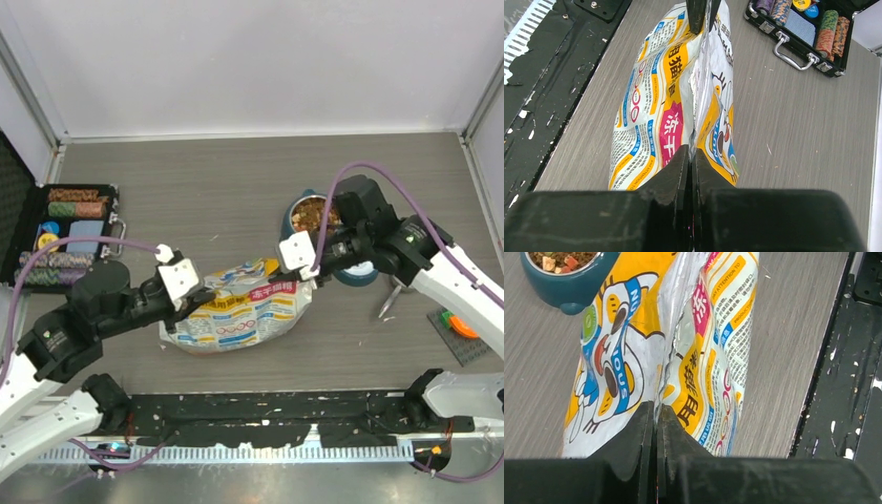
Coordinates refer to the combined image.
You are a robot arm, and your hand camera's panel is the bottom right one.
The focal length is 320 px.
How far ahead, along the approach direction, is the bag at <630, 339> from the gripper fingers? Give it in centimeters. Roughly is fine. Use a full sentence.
Along the tool axis, the bag at <630, 339> sits beyond the tool tip by 5cm.

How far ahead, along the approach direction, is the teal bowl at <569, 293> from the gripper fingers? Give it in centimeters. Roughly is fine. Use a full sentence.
Along the tool axis, the teal bowl at <569, 293> sits beyond the tool tip by 30cm.

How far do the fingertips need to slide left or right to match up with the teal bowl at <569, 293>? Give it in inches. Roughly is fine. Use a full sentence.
Compared with the fingertips, the teal bowl at <569, 293> sits off to the side by 5in to the left.

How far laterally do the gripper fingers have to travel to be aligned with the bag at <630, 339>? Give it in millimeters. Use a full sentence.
The TCP must translate sideways to align with the bag at <630, 339>, by 13mm to the left.

